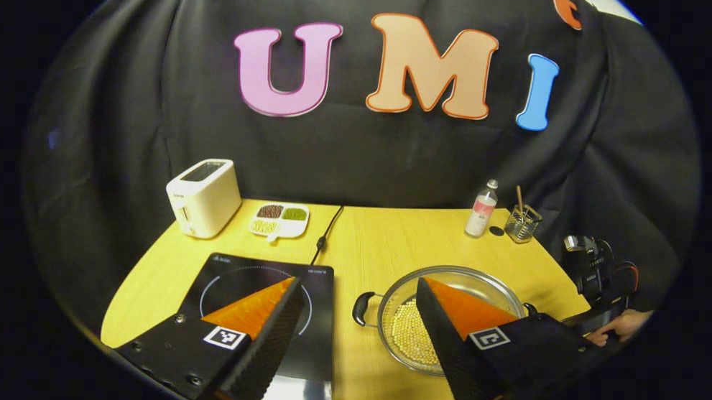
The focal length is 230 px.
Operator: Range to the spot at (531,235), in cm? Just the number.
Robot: 54.7
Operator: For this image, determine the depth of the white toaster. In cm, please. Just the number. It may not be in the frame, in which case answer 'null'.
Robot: 45.2
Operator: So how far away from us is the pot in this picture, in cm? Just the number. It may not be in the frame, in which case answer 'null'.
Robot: 38.0
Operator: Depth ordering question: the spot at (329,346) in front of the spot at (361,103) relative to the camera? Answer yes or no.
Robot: yes
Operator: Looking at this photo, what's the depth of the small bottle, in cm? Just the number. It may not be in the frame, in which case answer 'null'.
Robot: 54.8
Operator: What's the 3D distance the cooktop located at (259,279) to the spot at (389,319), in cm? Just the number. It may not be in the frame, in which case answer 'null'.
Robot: 24.1
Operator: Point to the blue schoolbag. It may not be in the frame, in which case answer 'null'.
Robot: null
